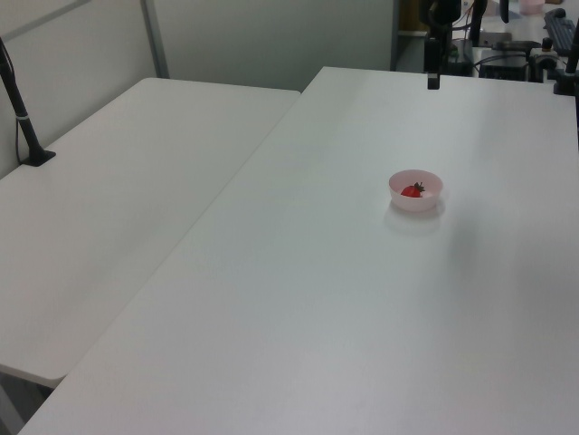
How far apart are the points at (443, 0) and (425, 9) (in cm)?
3.5
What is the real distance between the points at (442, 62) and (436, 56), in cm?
13.1
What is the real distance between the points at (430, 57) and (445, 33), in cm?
6.1
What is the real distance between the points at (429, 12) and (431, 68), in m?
0.094
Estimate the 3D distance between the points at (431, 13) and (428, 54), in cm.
7.0
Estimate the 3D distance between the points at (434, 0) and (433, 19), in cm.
3.2
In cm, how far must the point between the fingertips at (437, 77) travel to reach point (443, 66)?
4.4
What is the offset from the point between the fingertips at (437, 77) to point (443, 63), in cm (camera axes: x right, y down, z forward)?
1.9, -3.3, 2.4
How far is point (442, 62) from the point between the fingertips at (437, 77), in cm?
4.5
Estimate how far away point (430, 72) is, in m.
1.003
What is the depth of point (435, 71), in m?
0.981
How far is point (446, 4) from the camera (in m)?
0.942
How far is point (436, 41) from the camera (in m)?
0.952
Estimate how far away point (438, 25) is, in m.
0.965
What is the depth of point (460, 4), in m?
0.960
